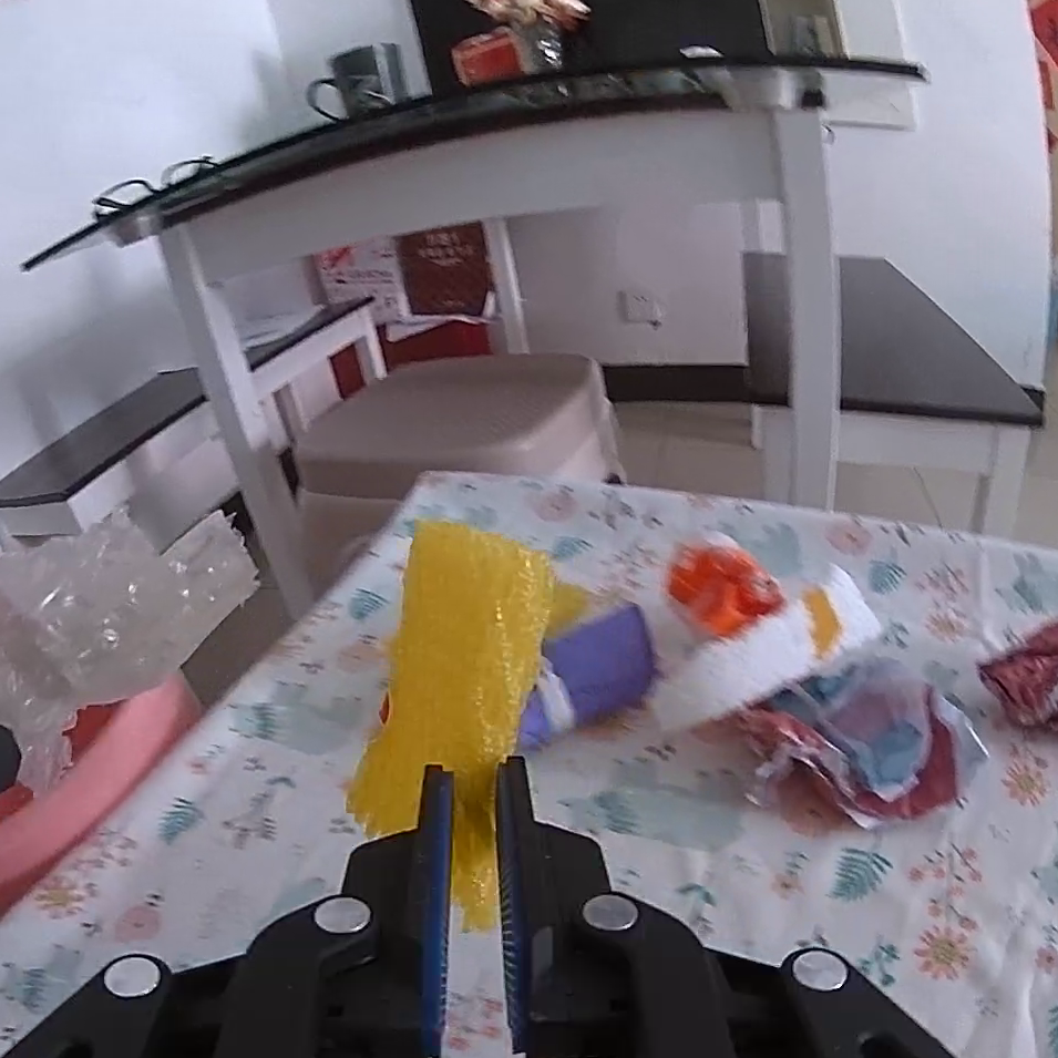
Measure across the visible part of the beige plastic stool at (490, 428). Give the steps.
Actual size ≈ 31.5 cm
Endpoints: (300, 501), (602, 386)
Apparent size = √((602 - 300)² + (501 - 386)²) = 323 px
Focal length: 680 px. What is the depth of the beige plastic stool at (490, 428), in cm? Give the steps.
Depth = focal length × actual size / apparent size = 680 × 31.5 / 323 = 66.3 cm
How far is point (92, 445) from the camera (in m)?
0.942
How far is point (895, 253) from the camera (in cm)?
123.4
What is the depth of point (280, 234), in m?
0.568
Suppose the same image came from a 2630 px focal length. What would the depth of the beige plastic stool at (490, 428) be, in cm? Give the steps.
Depth = focal length × actual size / apparent size = 2630 × 31.5 / 323 = 256.5 cm
